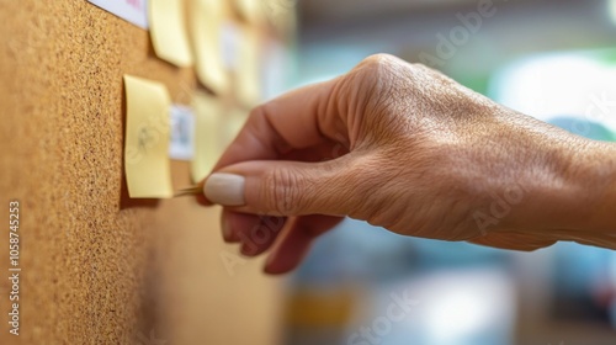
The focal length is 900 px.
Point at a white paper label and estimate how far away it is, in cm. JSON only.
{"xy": [181, 133], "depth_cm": 43.5}
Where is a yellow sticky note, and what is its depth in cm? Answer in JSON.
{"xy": [147, 138], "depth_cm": 38.8}
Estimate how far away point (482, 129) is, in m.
0.346
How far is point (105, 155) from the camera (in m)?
0.353
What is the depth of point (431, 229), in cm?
34.7
